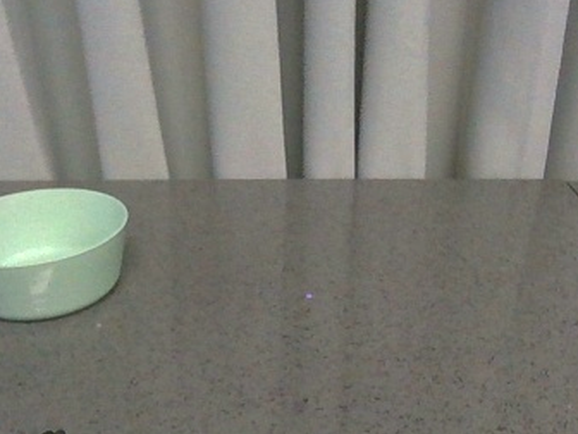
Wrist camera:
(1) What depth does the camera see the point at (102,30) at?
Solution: 58.6cm
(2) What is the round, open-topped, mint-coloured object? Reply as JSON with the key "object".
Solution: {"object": "bowl"}
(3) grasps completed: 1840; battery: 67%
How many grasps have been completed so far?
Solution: 1840 grasps have been completed.
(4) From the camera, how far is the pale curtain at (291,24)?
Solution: 61.1cm
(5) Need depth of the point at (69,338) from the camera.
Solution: 40.0cm
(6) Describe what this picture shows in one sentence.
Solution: A pale green bowl sits at the left of a speckled grey-brown surface, with a light pleated curtain hanging behind it.
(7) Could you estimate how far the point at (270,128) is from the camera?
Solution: 63.0cm
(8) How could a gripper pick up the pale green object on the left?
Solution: Lower the open jaws over its rim, one inside and one outside, then close them gently and lift it level.
